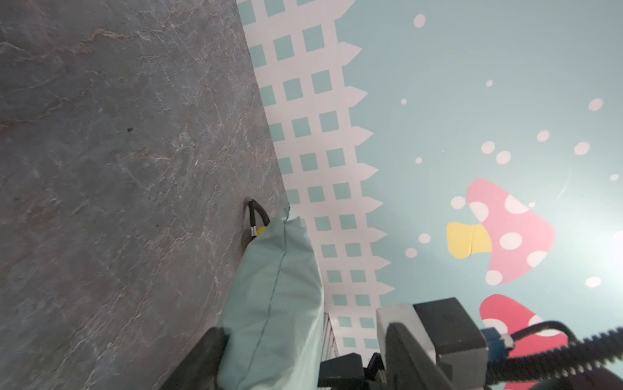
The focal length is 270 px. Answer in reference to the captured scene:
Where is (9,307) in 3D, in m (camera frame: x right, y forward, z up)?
(-0.140, 0.123, -0.049)

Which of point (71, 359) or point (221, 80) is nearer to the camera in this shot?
point (71, 359)

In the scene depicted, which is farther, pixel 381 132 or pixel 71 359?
pixel 381 132

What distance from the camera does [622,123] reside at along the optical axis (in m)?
0.38

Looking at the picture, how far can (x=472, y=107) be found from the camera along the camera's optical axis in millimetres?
411

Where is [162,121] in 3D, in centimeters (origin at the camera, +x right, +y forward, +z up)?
(-12.4, 22.4, 5.7)

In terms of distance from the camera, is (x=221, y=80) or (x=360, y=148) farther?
(x=360, y=148)

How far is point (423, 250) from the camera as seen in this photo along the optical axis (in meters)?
0.52

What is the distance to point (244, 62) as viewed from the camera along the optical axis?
1.257ft

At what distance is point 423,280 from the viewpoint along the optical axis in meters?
0.55

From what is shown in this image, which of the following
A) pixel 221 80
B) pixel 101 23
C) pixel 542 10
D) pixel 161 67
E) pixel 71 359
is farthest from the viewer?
pixel 542 10

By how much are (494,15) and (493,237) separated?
0.32m

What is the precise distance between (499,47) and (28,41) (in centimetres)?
48.2

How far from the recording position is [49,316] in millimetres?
137

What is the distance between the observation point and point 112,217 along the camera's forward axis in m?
0.17

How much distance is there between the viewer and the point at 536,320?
52.8cm

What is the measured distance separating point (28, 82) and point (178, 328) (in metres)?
0.18

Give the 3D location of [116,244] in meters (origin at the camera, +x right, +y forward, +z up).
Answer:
(-0.127, 0.175, -0.030)

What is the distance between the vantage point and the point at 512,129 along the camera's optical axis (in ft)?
1.35

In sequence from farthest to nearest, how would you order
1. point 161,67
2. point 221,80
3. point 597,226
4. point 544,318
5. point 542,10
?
point 544,318
point 597,226
point 542,10
point 221,80
point 161,67

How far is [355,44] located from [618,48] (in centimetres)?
32.6

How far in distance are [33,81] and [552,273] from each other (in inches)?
26.84

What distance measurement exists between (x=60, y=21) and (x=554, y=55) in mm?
519
